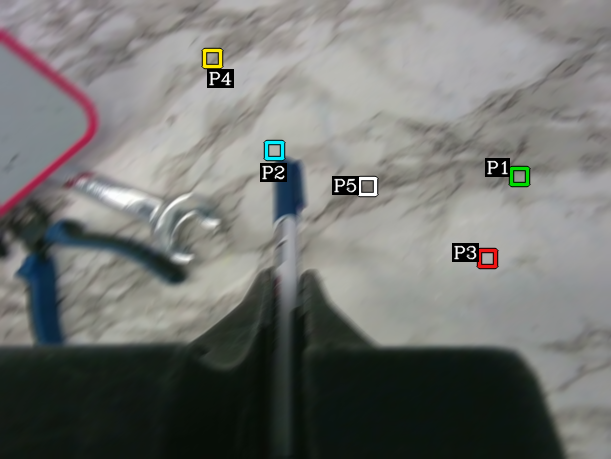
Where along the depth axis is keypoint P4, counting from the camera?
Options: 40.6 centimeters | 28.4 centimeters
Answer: 28.4 centimeters
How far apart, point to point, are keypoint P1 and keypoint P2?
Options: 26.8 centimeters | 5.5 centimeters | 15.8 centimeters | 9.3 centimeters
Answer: 15.8 centimeters
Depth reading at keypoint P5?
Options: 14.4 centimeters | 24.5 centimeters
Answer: 24.5 centimeters
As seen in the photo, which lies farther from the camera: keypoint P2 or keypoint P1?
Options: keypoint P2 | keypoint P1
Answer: keypoint P2
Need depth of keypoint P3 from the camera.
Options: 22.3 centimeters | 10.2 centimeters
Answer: 22.3 centimeters
